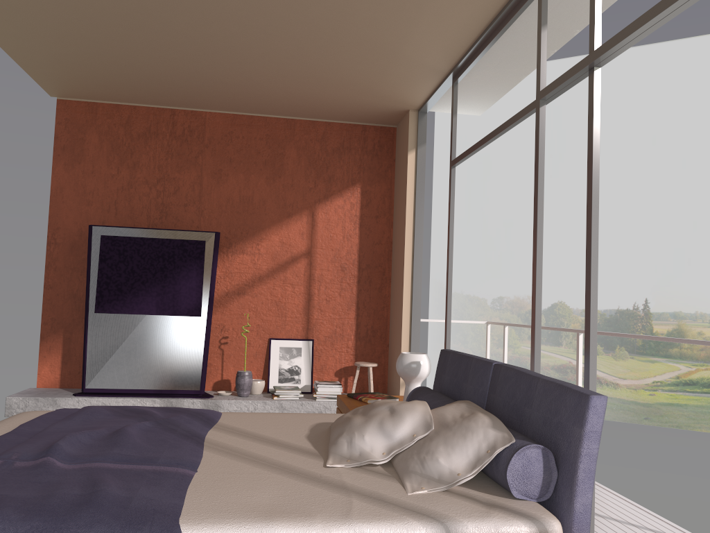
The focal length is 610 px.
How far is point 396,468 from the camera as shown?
2322 mm

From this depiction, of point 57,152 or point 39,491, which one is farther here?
point 57,152

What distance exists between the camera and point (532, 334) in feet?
11.1

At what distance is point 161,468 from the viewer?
7.21ft

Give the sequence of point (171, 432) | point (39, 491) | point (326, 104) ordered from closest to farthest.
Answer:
point (39, 491), point (171, 432), point (326, 104)

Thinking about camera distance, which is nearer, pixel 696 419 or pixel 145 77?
pixel 145 77

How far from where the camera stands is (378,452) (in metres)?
2.43

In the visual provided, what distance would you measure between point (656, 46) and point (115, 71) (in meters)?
20.4

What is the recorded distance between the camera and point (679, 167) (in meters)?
20.1

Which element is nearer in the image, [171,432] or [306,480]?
[306,480]

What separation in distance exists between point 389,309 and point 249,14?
3.39 metres

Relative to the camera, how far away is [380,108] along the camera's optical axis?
6.13 metres

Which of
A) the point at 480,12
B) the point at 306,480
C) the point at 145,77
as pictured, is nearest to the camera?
the point at 306,480

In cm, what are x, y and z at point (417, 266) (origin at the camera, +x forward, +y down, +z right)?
(602, 0, 61)

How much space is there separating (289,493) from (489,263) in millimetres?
21718

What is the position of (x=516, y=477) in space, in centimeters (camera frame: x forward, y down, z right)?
(205, 70, 54)

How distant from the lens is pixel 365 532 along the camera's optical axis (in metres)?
1.78

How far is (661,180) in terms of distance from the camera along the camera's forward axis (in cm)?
2030

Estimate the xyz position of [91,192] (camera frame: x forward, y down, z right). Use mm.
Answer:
(6175, -742, -2643)

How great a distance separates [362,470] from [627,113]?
71.1 feet

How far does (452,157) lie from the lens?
16.8 feet

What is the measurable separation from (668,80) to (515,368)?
70.0ft

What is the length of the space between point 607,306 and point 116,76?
18.9m
